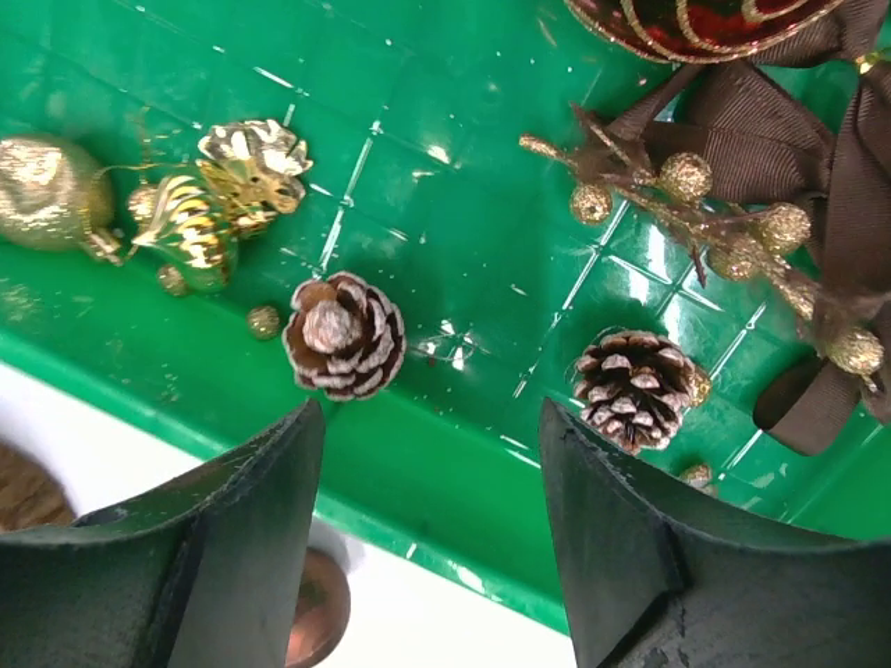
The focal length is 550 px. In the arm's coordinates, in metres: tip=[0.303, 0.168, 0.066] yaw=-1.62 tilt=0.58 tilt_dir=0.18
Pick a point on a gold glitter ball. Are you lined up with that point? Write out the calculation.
Gold glitter ball: at (685, 174)
Spot straight below the gripper: (454, 353)
Error right in the picture ≈ 0.064 m
Error up in the picture ≈ 0.062 m
Picture right, in the arm's axes = (cos(yaw), sin(yaw)) = (cos(-1.62), sin(-1.62)) = (-0.049, -0.999)
Picture up, in the arm's axes = (-sin(yaw), cos(yaw)) = (0.999, -0.049)
Move = error right × picture right + error up × picture up = 0.064 × (-0.049, -0.999) + 0.062 × (0.999, -0.049) = (0.059, -0.067) m
Target = tip + move = (0.303, 0.168) + (0.059, -0.067) = (0.362, 0.101) m
Length of the move = √(0.059² + (-0.067)²) = 0.089 m
Lined up (within 0.02 m)? 0.089 ≥ 0.02, so no
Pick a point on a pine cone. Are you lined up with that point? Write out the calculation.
Pine cone: at (344, 334)
Spot straight below the gripper: (454, 353)
Error right in the picture ≈ -0.029 m
Error up in the picture ≈ 0.016 m
Picture right, in the arm's axes = (cos(yaw), sin(yaw)) = (cos(-1.62), sin(-1.62)) = (-0.049, -0.999)
Picture up, in the arm's axes = (-sin(yaw), cos(yaw)) = (0.999, -0.049)
Move = error right × picture right + error up × picture up = -0.029 × (-0.049, -0.999) + 0.016 × (0.999, -0.049) = (0.017, 0.028) m
Target = tip + move = (0.303, 0.168) + (0.017, 0.028) = (0.320, 0.196) m
Length of the move = √(0.017² + 0.028²) = 0.033 m
Lined up (within 0.02 m)? 0.033 ≥ 0.02, so no
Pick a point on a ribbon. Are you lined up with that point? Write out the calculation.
Ribbon: at (769, 152)
Spot straight below the gripper: (454, 353)
Error right in the picture ≈ 0.089 m
Error up in the picture ≈ 0.068 m
Picture right, in the arm's axes = (cos(yaw), sin(yaw)) = (cos(-1.62), sin(-1.62)) = (-0.049, -0.999)
Picture up, in the arm's axes = (-sin(yaw), cos(yaw)) = (0.999, -0.049)
Move = error right × picture right + error up × picture up = 0.089 × (-0.049, -0.999) + 0.068 × (0.999, -0.049) = (0.064, -0.092) m
Target = tip + move = (0.303, 0.168) + (0.064, -0.092) = (0.367, 0.076) m
Length of the move = √(0.064² + (-0.092)²) = 0.112 m
Lined up (within 0.02 m)? 0.112 ≥ 0.02, so no
